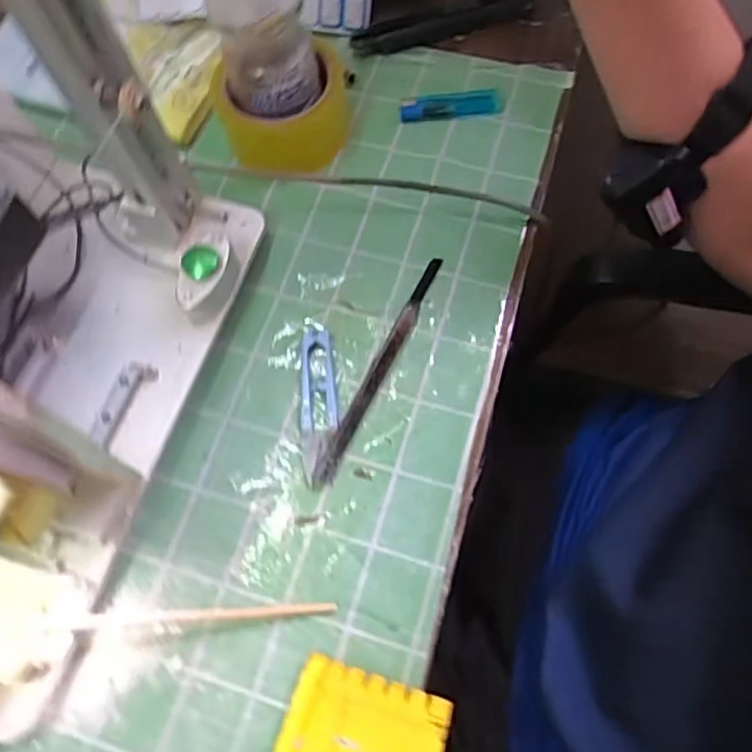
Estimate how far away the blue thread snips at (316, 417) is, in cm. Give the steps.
Edges: (319, 326), (318, 489)
Real size ≈ 10.6 cm
Size in pixels = sqrt((319 - 318)^2 + (489 - 326)^2) = 163 px
Focal length ≈ 640 px
Depth = focal length * real size / size in pixels = 640 * 10.6 / 163 = 41.6 cm
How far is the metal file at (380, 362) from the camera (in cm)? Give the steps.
Edges: (436, 257), (311, 488)
Real size ≈ 17.2 cm
Size in pixels = sqrt((436 - 311)^2 + (488 - 257)^2) = 263 px
Depth = focal length * real size / size in pixels = 640 * 17.2 / 263 = 41.9 cm
